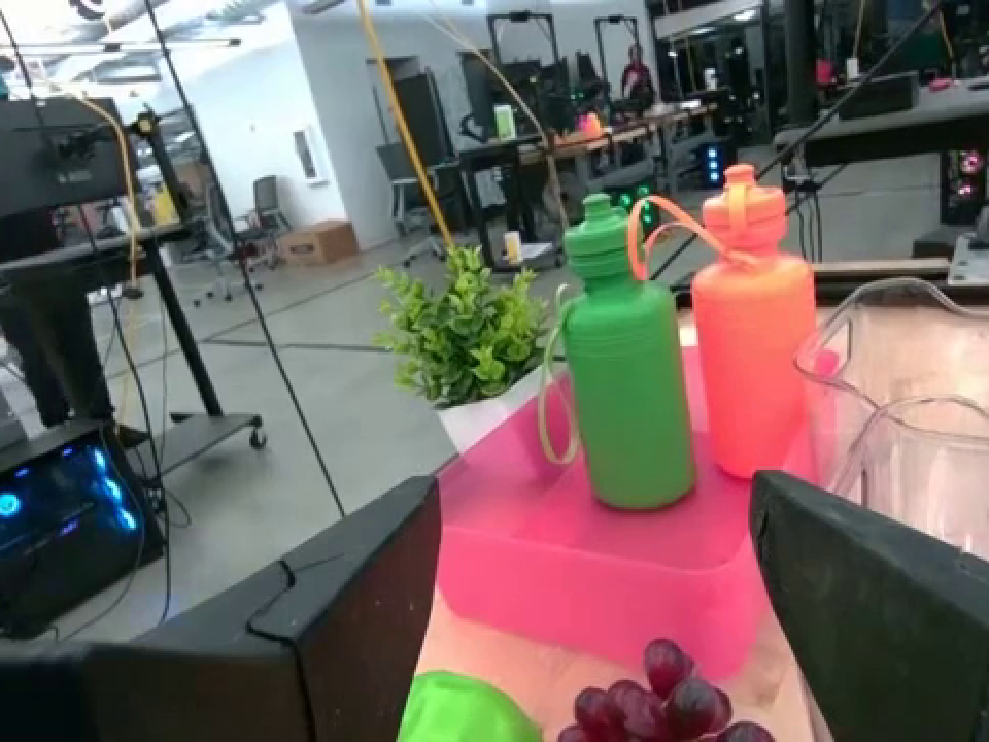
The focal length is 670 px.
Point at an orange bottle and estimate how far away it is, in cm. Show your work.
Position in the image: (753, 291)
Edges: (697, 325), (814, 315)
Size in the image = sqrt((814 - 697)^2 + (325 - 315)^2) = 117 px
Actual size ≈ 6.8 cm
Depth = focal length * actual size / size in the image = 670 * 6.8 / 117 = 38.9 cm
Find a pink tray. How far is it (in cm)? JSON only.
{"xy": [596, 578], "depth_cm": 29.5}
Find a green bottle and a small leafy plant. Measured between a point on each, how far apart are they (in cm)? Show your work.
Green bottle: pixel (615, 322), depth ≈ 38.0 cm
Small leafy plant: pixel (468, 328), depth ≈ 45.1 cm
Difference in the image plane ≈ 9.0 cm
Depth difference = 45.1 - 38.0 = 7.1 cm
Distance = sqrt(difference in the image plane^2 + depth difference^2) = sqrt(9.0^2 + 7.1^2) = 11.5 cm
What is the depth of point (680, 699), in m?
0.239
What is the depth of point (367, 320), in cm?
416.9
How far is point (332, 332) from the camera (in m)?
4.015
